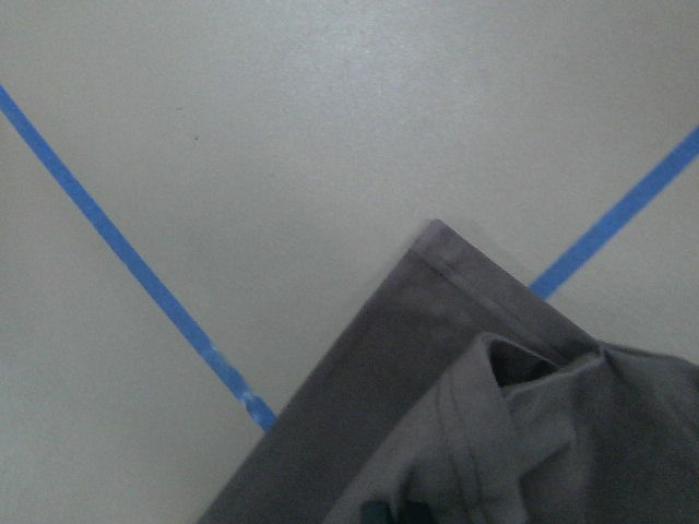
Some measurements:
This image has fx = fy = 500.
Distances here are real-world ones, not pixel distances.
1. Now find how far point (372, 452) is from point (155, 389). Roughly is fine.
0.12m.
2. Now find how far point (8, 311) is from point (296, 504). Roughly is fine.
0.20m.
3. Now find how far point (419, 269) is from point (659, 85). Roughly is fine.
0.14m.
